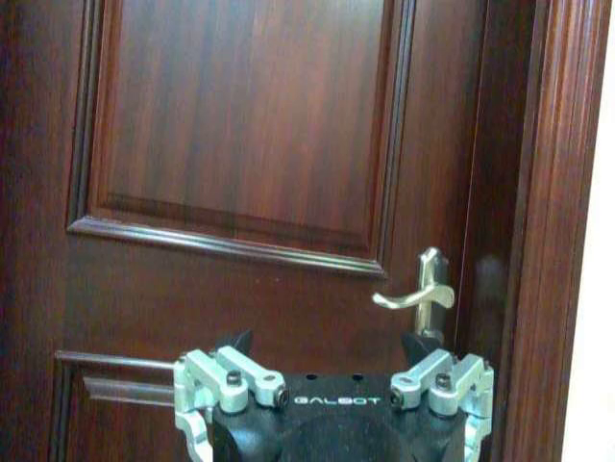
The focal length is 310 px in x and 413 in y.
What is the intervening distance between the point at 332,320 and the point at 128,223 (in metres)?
0.304

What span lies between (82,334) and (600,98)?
0.694 metres

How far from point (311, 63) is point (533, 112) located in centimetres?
28.8

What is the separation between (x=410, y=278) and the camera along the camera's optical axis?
478 millimetres

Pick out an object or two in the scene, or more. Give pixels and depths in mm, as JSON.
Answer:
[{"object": "door", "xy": [240, 144], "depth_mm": 444}, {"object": "shiny metal handle", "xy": [423, 293], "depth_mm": 437}]

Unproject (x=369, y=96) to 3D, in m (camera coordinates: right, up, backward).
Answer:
(0.083, 0.153, -0.461)

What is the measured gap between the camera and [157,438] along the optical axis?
1.476 feet

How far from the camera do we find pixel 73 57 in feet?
1.351

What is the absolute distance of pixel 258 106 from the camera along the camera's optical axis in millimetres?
444

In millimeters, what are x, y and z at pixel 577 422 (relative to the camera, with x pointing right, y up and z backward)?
(341, -179, -409)

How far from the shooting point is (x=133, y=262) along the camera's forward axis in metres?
0.436

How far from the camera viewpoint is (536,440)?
370 millimetres

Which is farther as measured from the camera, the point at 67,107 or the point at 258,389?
the point at 67,107

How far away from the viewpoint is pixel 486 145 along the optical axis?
0.451 meters

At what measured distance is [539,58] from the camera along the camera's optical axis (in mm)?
385

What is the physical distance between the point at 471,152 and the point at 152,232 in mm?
473
